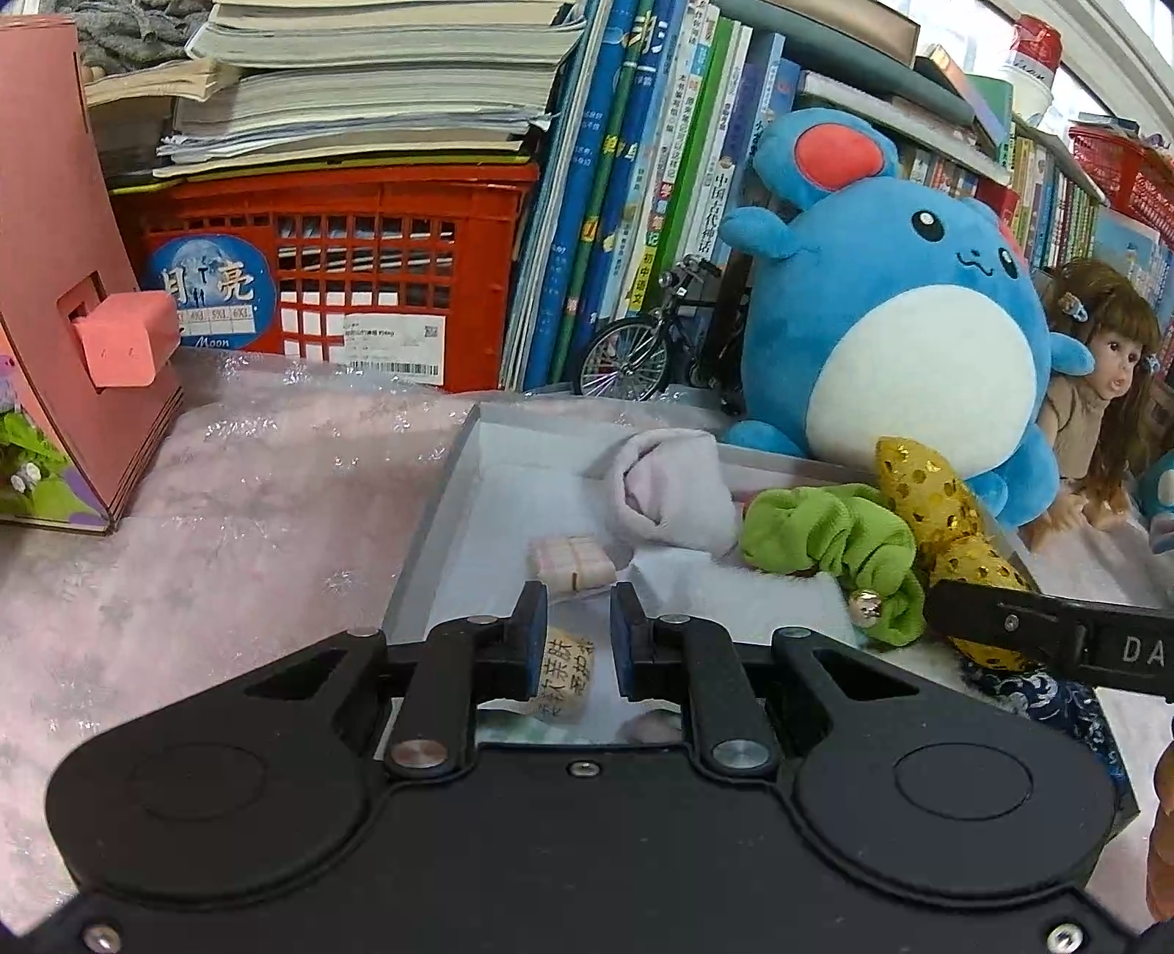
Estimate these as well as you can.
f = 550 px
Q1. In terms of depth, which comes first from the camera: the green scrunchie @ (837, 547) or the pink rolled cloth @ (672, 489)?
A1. Closer: the green scrunchie

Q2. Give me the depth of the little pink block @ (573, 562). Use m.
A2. Looks like 0.20 metres.

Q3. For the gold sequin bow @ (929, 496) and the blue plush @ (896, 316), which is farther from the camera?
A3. the blue plush

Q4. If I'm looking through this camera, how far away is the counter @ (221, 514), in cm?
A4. The depth is 20 centimetres.

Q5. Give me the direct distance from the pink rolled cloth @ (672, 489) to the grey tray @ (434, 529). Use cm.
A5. About 9 centimetres, straight-line.

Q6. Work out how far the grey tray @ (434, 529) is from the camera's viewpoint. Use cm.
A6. Approximately 19 centimetres.

